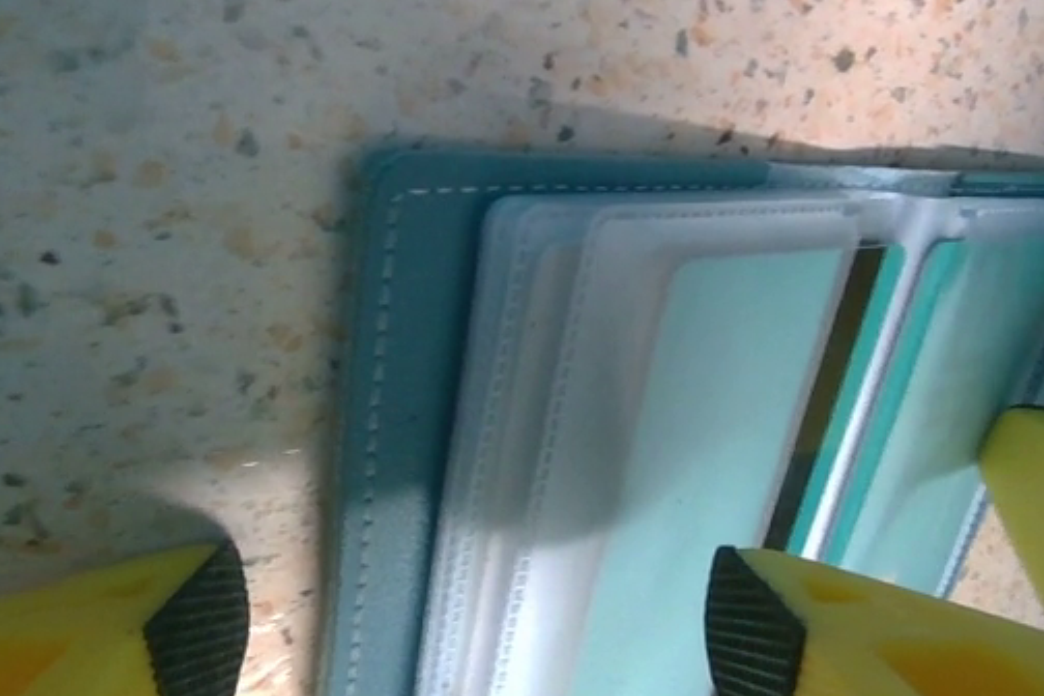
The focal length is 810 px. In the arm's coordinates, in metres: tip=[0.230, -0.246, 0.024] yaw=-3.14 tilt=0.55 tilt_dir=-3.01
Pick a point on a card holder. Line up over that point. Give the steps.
Card holder: pixel (371, 481)
Where the gripper would land: (456, 564)
Offset right in the picture ≈ -0.008 m
Offset up in the picture ≈ 0.012 m
Picture right, in the arm's axes = (cos(yaw), sin(yaw)) = (cos(-3.14), sin(-3.14)) = (-1.000, -0.002)
Picture up, in the arm's axes = (-sin(yaw), cos(yaw)) = (0.002, -1.000)
Move = offset right × picture right + offset up × picture up = -0.008 × (-1.000, -0.002) + 0.012 × (0.002, -1.000) = (0.008, -0.012) m
Target = tip + move = (0.230, -0.246) + (0.008, -0.012) = (0.238, -0.258) m
Length of the move = √(0.008² + (-0.012)²) = 0.014 m
Lined up before the move (within 0.02 m)? 0.014 < 0.02, so yes
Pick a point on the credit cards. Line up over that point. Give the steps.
Credit cards: pixel (713, 440)
Where the gripper would land: (456, 564)
Offset right in the picture ≈ 0.038 m
Offset up in the picture ≈ 0.006 m
Picture right, in the arm's axes = (cos(yaw), sin(yaw)) = (cos(-3.14), sin(-3.14)) = (-1.000, -0.002)
Picture up, in the arm's axes = (-sin(yaw), cos(yaw)) = (0.002, -1.000)
Move = offset right × picture right + offset up × picture up = 0.038 × (-1.000, -0.002) + 0.006 × (0.002, -1.000) = (-0.038, -0.006) m
Target = tip + move = (0.230, -0.246) + (-0.038, -0.006) = (0.192, -0.252) m
Length of the move = √((-0.038)² + (-0.006)²) = 0.038 m
Lined up before the move (within 0.02 m)? 0.038 ≥ 0.02, so no
